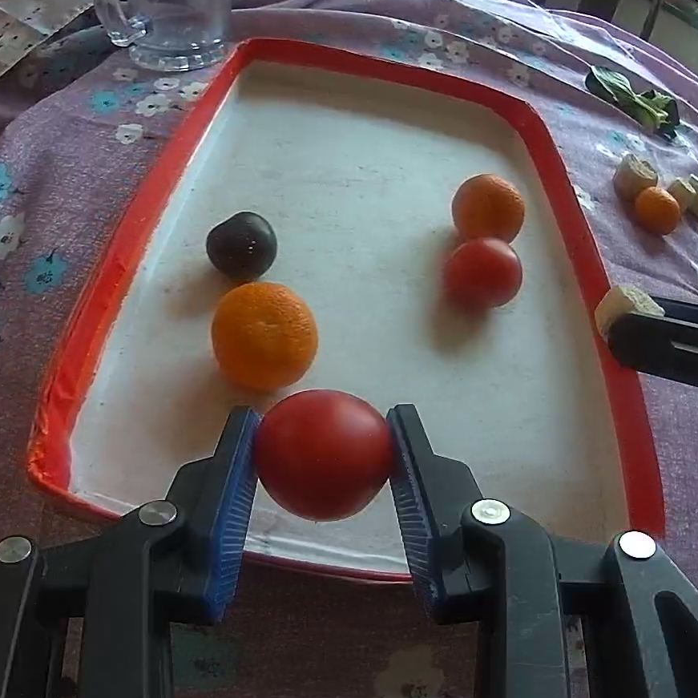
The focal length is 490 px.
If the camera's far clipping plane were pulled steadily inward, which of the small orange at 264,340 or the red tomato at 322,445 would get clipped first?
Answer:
the small orange
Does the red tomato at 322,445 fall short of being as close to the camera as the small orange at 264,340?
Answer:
no
